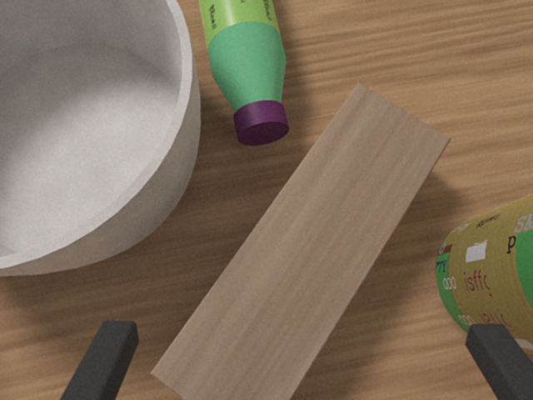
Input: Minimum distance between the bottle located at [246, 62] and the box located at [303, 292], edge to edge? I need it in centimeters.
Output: 1.8 centimeters
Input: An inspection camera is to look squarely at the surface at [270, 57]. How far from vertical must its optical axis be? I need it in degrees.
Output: 38°
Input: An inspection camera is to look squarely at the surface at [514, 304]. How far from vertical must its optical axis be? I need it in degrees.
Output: 90°
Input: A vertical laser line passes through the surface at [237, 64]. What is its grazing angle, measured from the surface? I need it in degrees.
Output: 61°
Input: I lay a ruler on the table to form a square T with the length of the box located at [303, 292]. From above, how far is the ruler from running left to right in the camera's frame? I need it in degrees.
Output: 31°
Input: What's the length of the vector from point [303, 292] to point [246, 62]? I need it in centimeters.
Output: 12.3 centimeters
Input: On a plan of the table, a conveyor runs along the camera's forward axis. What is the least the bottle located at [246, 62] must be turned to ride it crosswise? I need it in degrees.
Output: 79°
